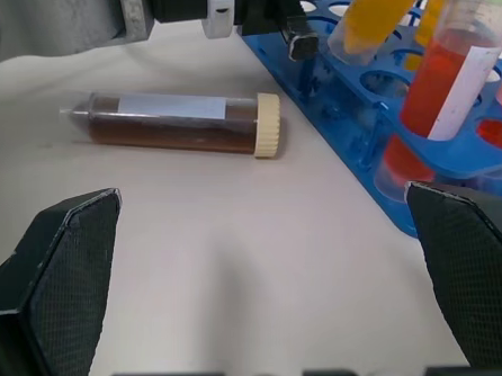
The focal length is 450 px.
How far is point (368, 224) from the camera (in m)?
0.211
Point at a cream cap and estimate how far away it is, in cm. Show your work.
Position in the image: (267, 126)
Opposite edges: (266, 158), (270, 94)
Size in the image = √((270 − 266)² + (158 − 94)²) = 64 px
Actual size ≈ 3.4 cm
Depth = focal length × actual size / size in the image = 450 × 3.4 / 64 = 23.9 cm
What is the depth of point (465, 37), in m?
0.164
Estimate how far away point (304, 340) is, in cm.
16.5
